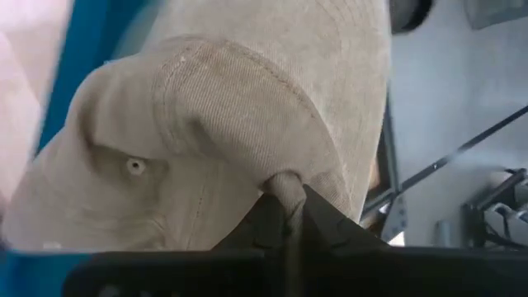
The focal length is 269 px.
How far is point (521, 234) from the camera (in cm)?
220.5
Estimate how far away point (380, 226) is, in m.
0.371
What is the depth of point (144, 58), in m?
0.098
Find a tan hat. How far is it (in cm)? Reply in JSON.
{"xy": [240, 124], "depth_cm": 9.4}
